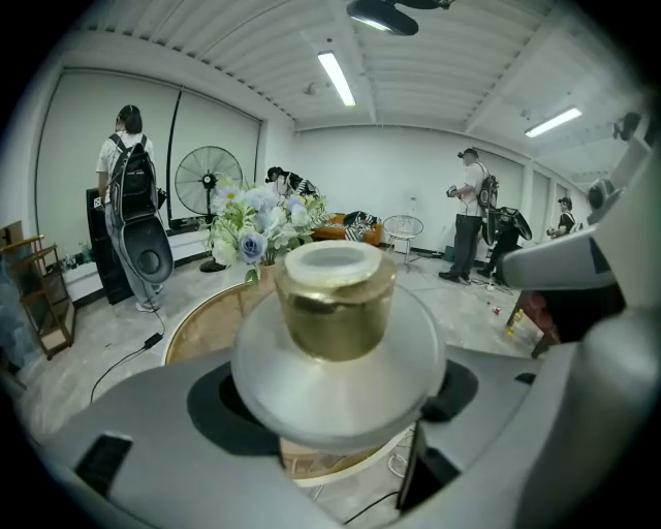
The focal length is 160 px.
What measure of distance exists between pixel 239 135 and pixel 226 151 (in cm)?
138.0

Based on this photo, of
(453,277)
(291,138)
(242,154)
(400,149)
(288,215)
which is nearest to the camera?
(288,215)

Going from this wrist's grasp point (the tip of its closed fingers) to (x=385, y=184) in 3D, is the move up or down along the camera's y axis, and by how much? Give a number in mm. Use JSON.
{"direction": "up", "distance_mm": 1733}

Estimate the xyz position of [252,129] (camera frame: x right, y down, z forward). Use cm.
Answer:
(-154.7, -259.8, 221.7)

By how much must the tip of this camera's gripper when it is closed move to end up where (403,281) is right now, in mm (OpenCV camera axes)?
(787, 128, 1587)

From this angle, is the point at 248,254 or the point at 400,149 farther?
the point at 400,149

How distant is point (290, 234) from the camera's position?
10.73 inches

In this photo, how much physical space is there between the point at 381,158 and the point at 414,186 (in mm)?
892

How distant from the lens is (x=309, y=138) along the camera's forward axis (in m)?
3.067

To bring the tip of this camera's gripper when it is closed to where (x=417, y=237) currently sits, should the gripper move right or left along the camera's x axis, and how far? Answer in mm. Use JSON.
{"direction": "right", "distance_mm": 1757}

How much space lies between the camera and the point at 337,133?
113.27 inches

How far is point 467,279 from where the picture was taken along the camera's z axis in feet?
5.835

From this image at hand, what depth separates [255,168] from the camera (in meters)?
2.616

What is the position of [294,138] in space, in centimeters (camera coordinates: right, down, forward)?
(-93.7, -305.9, 310.3)

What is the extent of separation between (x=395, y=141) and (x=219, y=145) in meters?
3.244

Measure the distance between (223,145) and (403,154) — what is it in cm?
330.8

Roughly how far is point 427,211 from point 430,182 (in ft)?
1.967

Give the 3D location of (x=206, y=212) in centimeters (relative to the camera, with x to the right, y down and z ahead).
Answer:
(-147.9, -62.0, 146.5)

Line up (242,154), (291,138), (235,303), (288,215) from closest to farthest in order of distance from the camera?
(288,215)
(235,303)
(242,154)
(291,138)

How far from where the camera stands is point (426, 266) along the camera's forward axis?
2302mm

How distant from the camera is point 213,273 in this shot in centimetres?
151.0

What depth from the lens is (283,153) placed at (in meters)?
2.920

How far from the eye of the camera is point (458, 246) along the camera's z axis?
5.735 feet

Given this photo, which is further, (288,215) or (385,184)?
(385,184)

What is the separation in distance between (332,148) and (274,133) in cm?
127.5

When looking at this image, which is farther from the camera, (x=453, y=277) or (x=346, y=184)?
(x=346, y=184)

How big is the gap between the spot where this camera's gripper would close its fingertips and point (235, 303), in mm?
482
